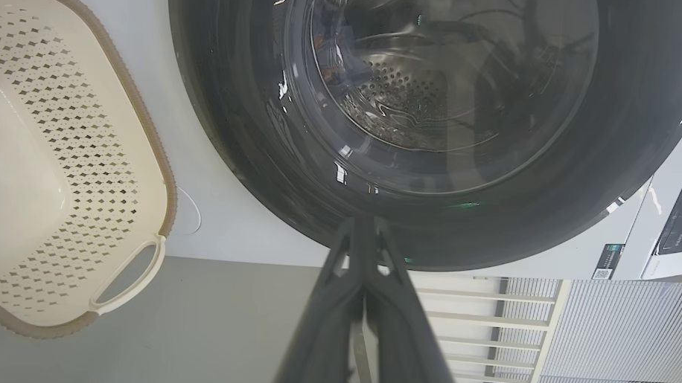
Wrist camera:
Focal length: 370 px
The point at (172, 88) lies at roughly 41 cm from the camera.
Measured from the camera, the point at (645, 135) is 28 cm away.
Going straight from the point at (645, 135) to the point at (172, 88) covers 47 cm.
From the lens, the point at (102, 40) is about 36 cm away.
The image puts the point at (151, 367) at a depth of 62 cm.
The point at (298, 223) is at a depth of 43 cm.
